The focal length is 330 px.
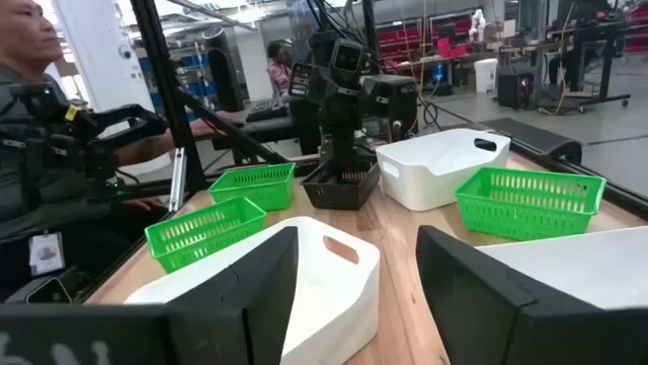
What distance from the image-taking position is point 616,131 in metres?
2.846

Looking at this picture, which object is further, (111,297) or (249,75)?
(249,75)

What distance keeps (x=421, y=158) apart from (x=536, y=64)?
3956mm

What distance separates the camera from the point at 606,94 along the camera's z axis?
137.98 inches

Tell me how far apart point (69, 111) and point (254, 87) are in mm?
3091

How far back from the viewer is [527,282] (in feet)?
0.219

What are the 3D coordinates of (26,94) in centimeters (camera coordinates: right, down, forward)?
(-66.4, -19.8, 71.6)

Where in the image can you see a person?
(22, 43)

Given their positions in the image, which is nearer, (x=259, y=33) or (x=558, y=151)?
(x=558, y=151)

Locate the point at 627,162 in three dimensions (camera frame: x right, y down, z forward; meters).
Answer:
(2.199, -0.158, 2.374)

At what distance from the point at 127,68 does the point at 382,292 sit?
3438 mm

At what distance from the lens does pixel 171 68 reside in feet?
2.335

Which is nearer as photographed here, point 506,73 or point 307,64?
point 307,64

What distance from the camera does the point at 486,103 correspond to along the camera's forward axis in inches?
150.61

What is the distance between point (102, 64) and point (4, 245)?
9.560 feet

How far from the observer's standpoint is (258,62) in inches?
143.52

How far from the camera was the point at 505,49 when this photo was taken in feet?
12.203

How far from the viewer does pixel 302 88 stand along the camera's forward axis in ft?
1.882
